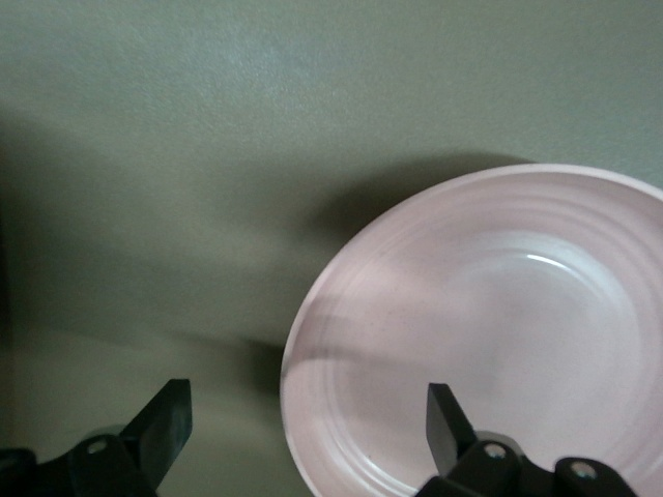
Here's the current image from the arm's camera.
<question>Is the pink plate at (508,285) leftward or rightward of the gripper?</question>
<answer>Right</answer>
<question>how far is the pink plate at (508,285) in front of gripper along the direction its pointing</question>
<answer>0.7 inches</answer>
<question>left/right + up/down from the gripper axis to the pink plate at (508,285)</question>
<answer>Right: 3.4 inches / up: 1.8 inches</answer>
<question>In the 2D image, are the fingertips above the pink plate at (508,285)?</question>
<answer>No</answer>
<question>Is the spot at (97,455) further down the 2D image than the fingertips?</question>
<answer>Yes</answer>
